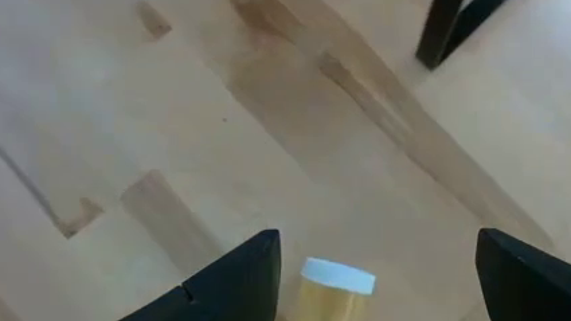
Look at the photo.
What lateral correction lines the TCP up with the yellow white-capped bottle at (329, 316)? A rough figure will do.
Answer: Maybe 2cm to the left.
What distance along the pointing axis separates the jaws from the yellow white-capped bottle at (329, 316)? A rough figure will do.
Answer: Estimated 4cm.
